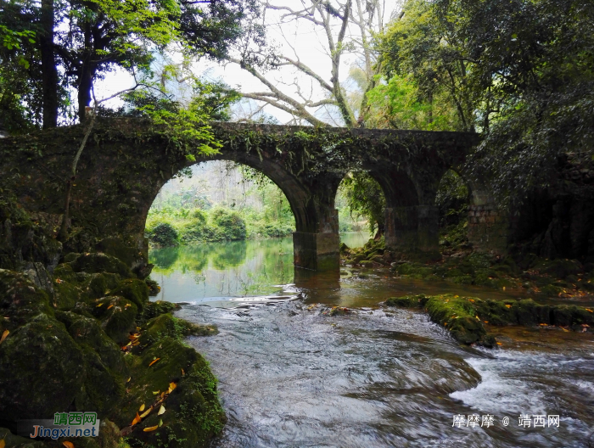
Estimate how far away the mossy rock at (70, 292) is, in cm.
353.6
